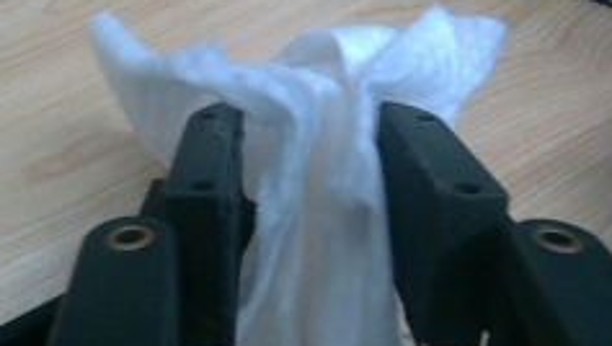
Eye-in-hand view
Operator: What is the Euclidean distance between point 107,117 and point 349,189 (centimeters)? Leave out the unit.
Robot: 8.9
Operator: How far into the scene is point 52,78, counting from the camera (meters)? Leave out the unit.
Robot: 0.159
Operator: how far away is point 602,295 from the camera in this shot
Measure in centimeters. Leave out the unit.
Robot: 6.4
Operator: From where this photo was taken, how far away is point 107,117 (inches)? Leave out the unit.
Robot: 6.1
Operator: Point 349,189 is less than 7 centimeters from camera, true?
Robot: no
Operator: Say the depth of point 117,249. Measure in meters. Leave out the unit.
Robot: 0.068
